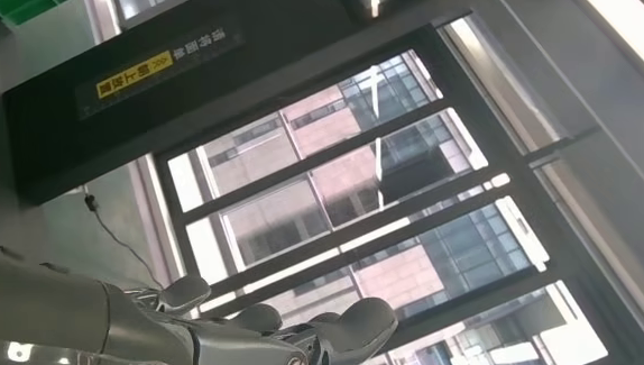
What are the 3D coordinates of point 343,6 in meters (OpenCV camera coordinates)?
(0.018, -0.158, 0.442)

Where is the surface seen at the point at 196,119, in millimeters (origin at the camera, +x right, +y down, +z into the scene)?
(-115, -57, 432)

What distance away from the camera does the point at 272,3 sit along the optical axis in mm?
452

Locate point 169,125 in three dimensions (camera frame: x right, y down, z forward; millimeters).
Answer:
(-138, -52, 425)

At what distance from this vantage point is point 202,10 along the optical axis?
0.46 meters

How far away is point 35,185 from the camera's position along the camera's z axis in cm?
41.6

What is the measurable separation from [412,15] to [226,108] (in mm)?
182

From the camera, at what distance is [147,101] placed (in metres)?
0.43

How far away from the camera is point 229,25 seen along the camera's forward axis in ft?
1.47

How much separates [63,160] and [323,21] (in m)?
0.27

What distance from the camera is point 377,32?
1.446 feet

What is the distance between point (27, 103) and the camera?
44.2cm

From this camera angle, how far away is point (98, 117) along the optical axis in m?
0.43

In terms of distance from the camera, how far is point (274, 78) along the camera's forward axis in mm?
439
